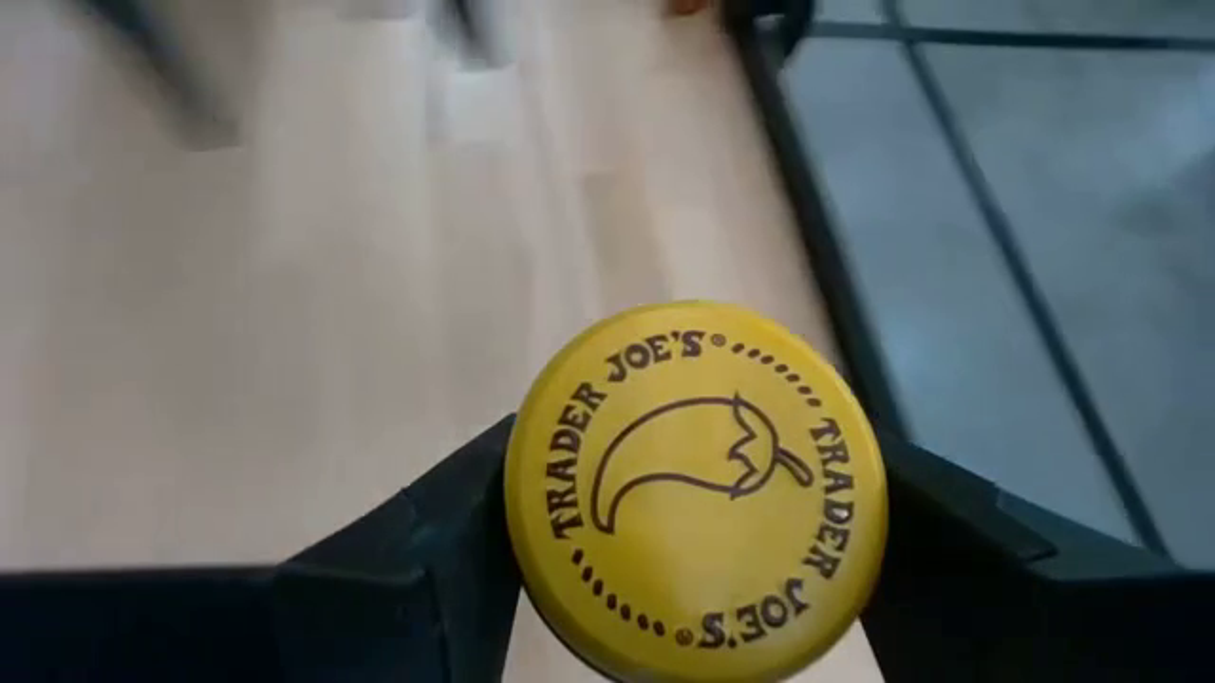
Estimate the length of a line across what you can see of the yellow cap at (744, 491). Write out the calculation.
True size ≈ 4.6 cm
Edges: (505, 491), (883, 491)
Apparent size = 883 - 505 = 378 px
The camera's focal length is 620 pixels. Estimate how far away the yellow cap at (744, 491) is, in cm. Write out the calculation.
Depth = focal length * true size / apparent size = 620 * 4.6 / 378 = 7.5 cm
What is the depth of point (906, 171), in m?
1.681
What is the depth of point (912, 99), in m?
1.800
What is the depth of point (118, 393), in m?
0.296
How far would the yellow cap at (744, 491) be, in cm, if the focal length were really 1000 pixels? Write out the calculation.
Depth = focal length * true size / apparent size = 1000 * 4.6 / 378 = 12.2 cm
